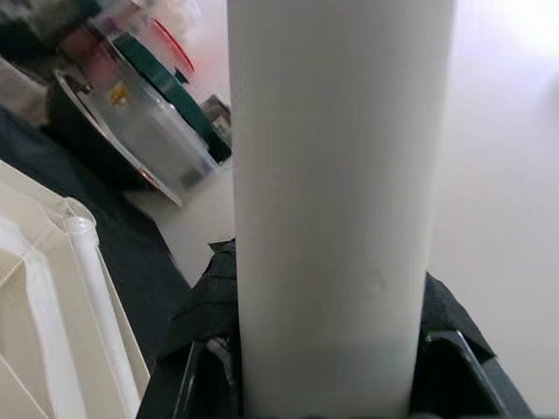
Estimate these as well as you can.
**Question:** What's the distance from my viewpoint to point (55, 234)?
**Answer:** 41.0cm

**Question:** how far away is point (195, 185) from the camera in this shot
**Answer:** 96.8cm

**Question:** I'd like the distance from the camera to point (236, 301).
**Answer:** 6.8cm

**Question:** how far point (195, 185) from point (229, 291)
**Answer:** 93.2cm

